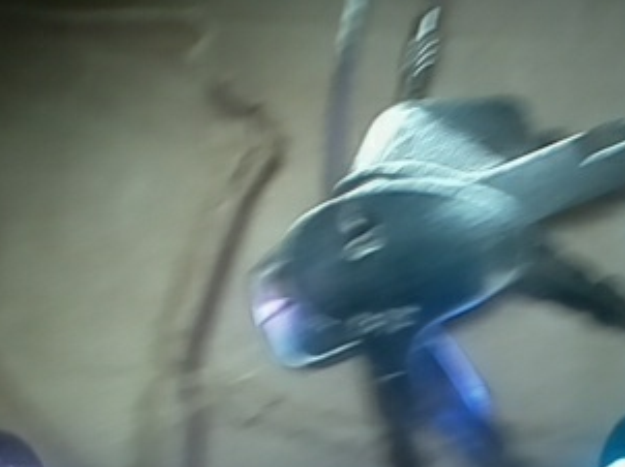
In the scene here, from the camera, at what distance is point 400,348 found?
0.095 meters

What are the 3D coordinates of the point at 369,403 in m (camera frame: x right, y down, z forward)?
(0.008, 0.024, 0.095)

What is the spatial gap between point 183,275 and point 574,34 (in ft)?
0.229

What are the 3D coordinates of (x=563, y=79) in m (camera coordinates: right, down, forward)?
(0.038, -0.023, 0.104)

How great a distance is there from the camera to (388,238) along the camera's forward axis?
0.315 ft

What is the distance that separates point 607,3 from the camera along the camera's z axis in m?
0.105

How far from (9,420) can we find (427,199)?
0.067 meters

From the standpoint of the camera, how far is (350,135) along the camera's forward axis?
102 mm

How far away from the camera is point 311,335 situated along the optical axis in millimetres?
96

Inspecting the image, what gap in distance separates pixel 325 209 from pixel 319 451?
1.33 inches

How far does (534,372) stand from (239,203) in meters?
0.049

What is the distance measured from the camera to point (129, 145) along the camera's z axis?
0.101 metres

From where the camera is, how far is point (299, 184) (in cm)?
10.1

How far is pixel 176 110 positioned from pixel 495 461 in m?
0.068

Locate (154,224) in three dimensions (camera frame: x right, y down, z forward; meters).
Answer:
(-0.023, -0.001, 0.099)

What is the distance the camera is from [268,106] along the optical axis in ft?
0.337

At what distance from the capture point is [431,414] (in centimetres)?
9.5
